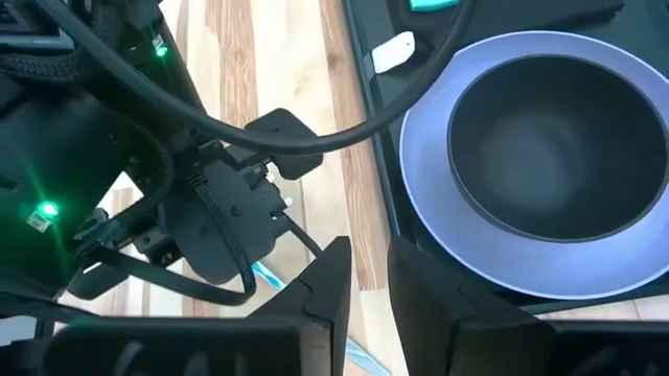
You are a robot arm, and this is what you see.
[request] Looking down from my wrist, is the dark bowl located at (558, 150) off to my left? Yes or no?
[reply] no
[request] Compute the depth of the dark bowl in camera coordinates. Report lengths in cm.
[reply] Around 29.8 centimetres.
